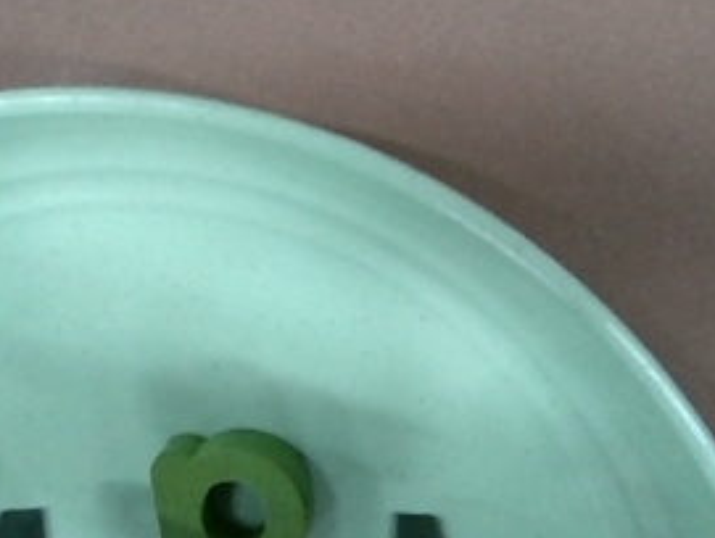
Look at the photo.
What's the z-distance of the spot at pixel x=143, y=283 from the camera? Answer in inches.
6.4 in.
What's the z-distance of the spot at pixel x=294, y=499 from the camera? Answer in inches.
6.4 in.
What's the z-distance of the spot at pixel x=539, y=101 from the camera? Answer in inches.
6.1 in.
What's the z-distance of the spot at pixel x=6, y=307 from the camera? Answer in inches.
6.5 in.
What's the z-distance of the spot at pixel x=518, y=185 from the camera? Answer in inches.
6.2 in.
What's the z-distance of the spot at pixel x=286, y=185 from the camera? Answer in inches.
5.8 in.
